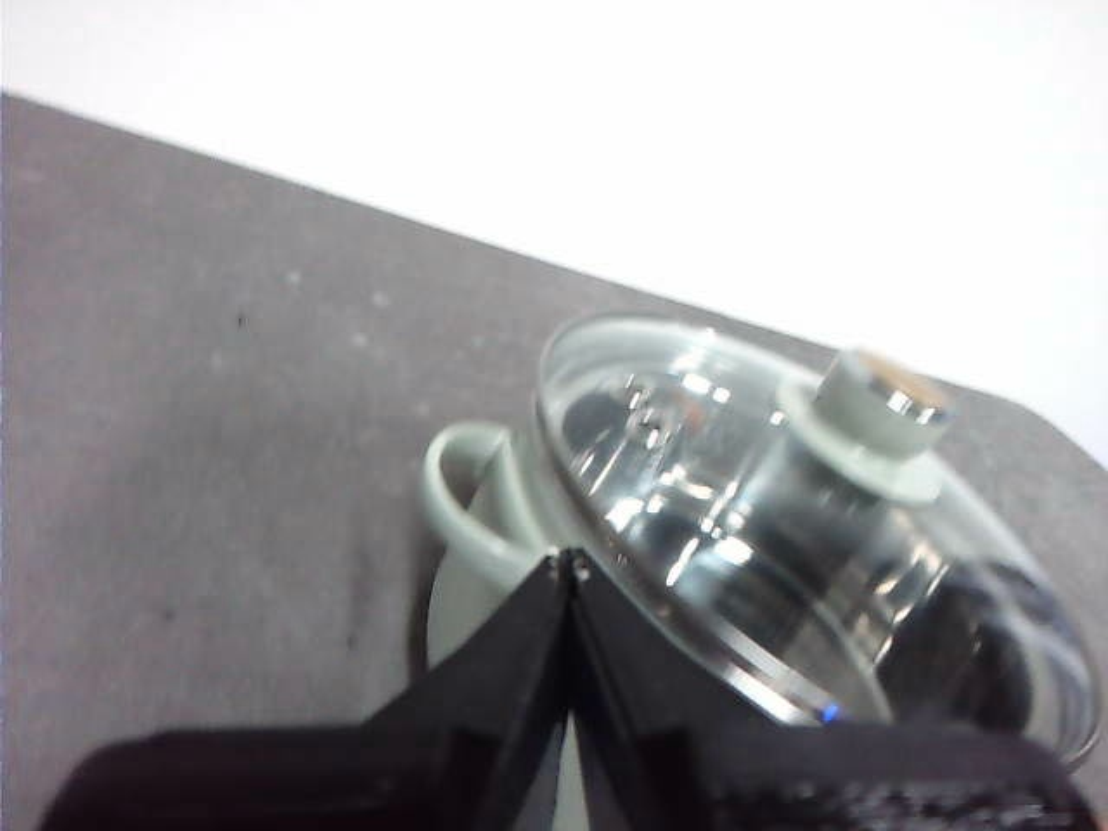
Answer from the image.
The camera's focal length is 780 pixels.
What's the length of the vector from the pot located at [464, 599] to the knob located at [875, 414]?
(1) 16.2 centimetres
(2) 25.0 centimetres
(1)
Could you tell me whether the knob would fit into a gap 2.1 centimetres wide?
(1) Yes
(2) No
(2)
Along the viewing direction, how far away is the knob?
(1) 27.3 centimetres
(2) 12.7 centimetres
(1)
